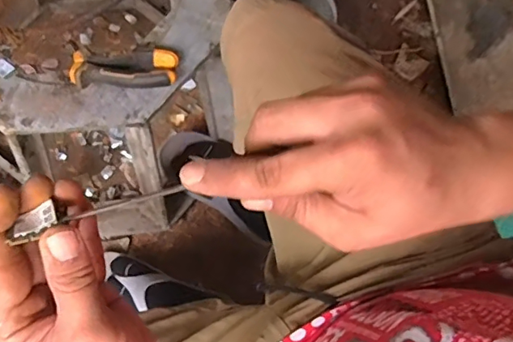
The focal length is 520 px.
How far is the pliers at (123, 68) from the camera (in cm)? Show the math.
Edge pixels: (69, 68), (178, 67)
Real size across the view ~ 12.6 cm
Size in the image = sqrt((178 - 69)**2 + (68 - 67)**2) = 109 px
Distance from the camera = focal length * real size / size in the image = 520 * 12.6 / 109 = 60.1 cm
